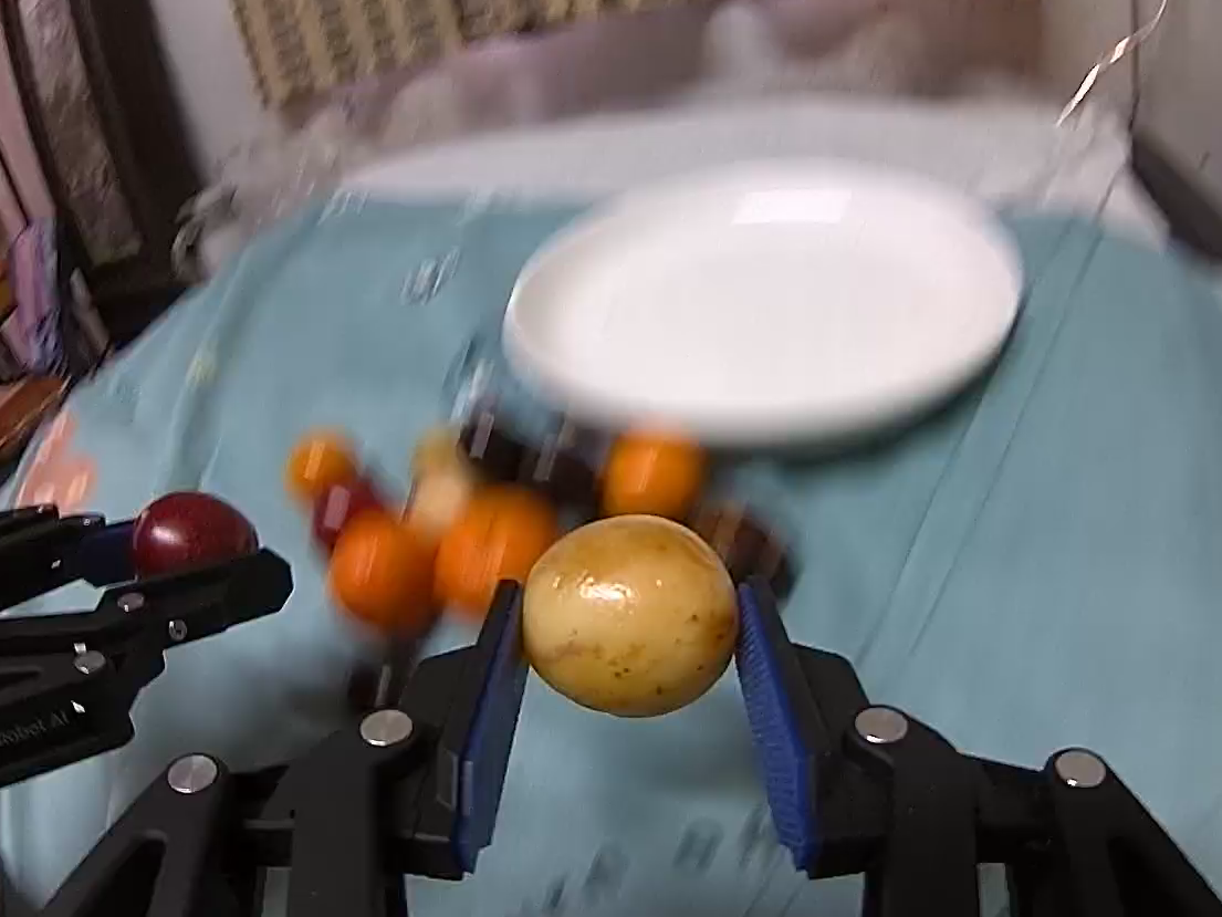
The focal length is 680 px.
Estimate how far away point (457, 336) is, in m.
0.39
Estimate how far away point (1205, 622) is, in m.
0.15
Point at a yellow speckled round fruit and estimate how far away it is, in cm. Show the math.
Location: (630, 604)
Edges: (523, 616), (735, 616)
Apparent size = 735 - 523 = 212 px
Real size ≈ 3.5 cm
Distance from the camera = focal length × real size / apparent size = 680 × 3.5 / 212 = 11.2 cm
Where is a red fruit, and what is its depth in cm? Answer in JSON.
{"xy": [181, 530], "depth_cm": 15.1}
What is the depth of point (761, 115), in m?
0.60
